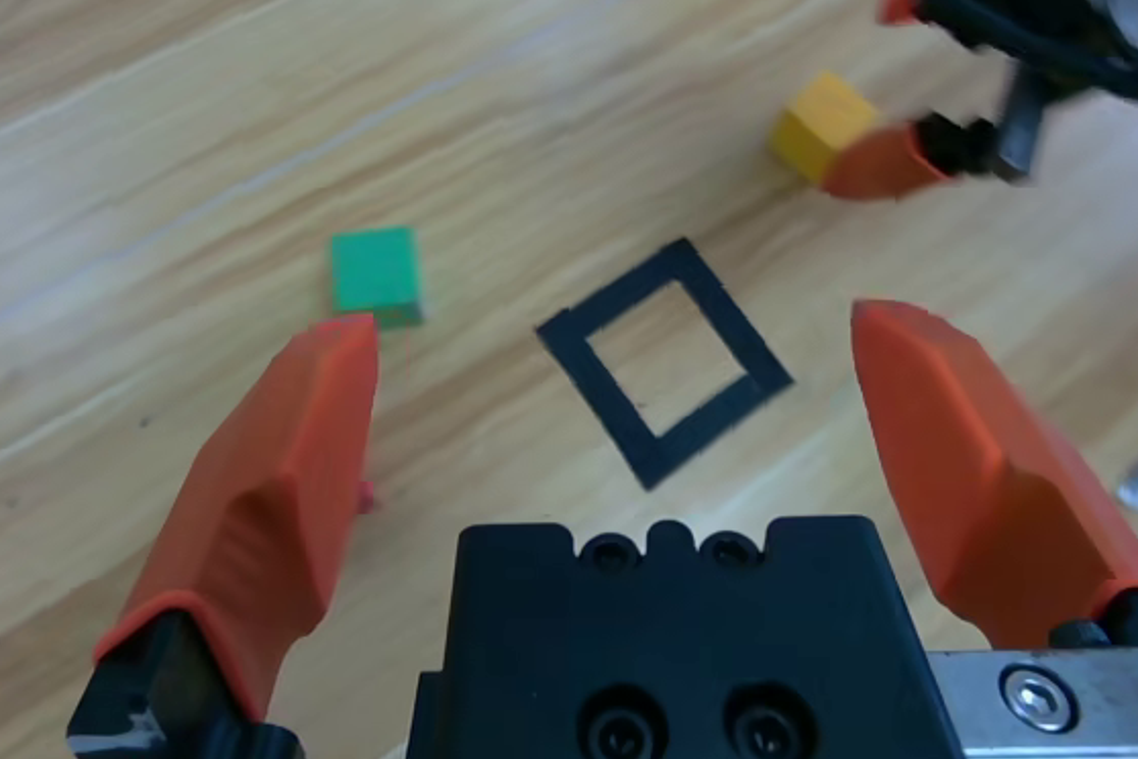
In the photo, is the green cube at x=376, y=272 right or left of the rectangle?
Left
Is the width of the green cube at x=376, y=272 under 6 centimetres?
Yes
